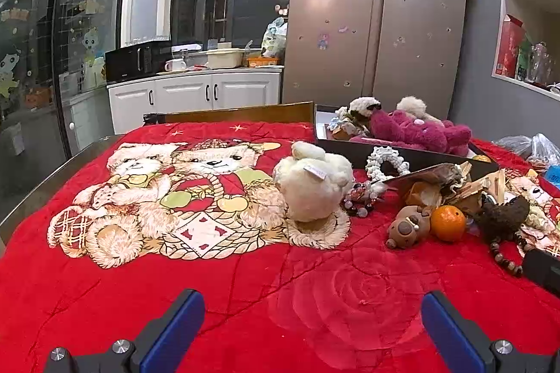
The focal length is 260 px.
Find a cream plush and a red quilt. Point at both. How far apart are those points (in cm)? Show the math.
Cream plush: at (313, 180), depth ~ 21.5 cm
Red quilt: at (311, 356), depth ~ 14.4 cm
Difference in the image plane ~ 11.4 cm
Depth difference = 21.5 - 14.4 = 7.1 cm
Straight-line distance = sqrt(difference in the image plane**2 + depth difference**2) = sqrt(11.4**2 + 7.1**2) = 13.4 cm
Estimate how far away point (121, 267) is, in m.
0.178
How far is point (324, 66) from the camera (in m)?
1.114
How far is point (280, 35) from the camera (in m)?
1.416
